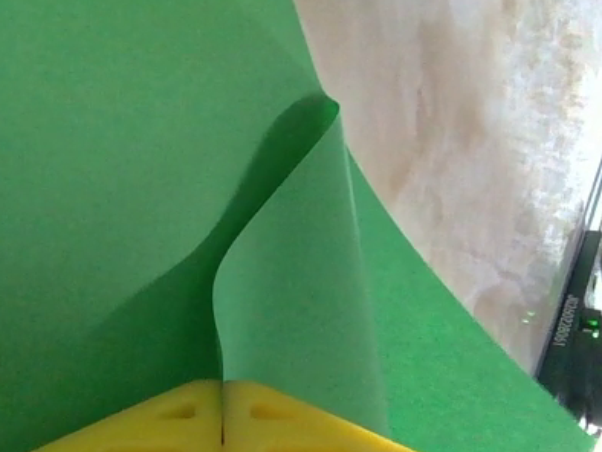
Query: Please tell me the depth of point (258, 226) as seen from the camera. No need to be exact.
Result: 11 cm or so.
Query: Need to know the nearer one: point (97, 339) or point (359, 295).
Result: point (97, 339)
Query: Tell me the distance between point (547, 365) and point (6, 17). No need to be exact.
Result: They're about 34 cm apart.
Query: Distance between point (97, 339) and point (258, 226) please
No need to be exact.
Result: My estimate is 4 cm.
